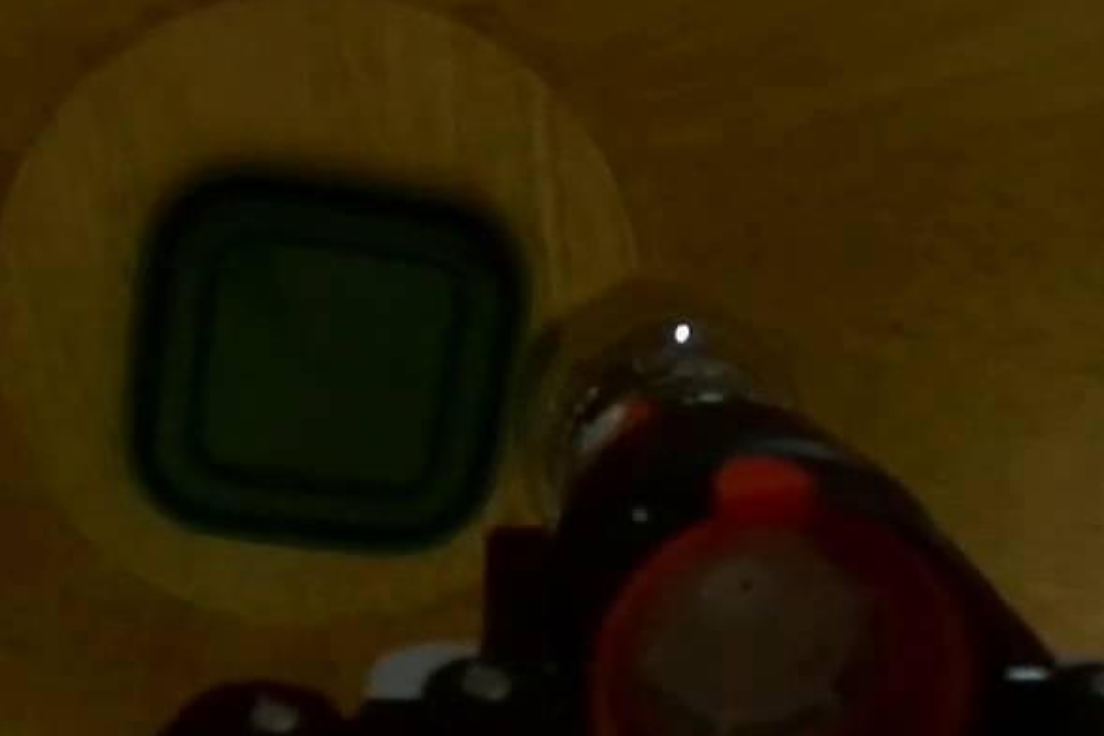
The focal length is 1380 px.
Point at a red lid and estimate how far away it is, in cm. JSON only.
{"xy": [857, 674], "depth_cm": 14.6}
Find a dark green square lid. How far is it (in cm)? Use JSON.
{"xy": [329, 291], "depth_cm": 32.3}
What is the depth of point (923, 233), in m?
0.262
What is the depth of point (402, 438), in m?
0.337
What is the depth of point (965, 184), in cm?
25.1
